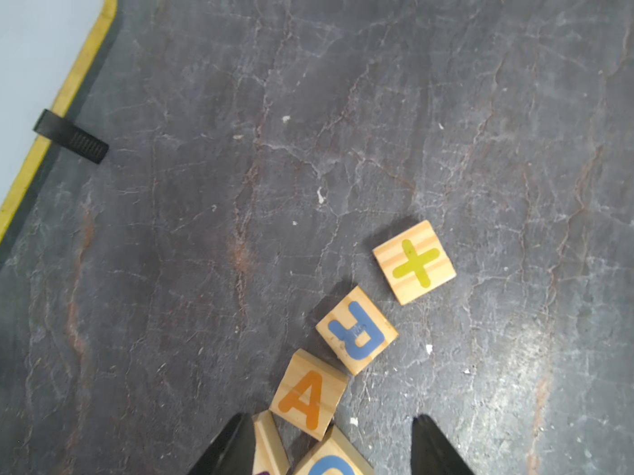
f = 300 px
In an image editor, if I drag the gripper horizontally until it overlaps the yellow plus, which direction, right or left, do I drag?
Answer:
right
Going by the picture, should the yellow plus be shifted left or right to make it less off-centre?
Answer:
left
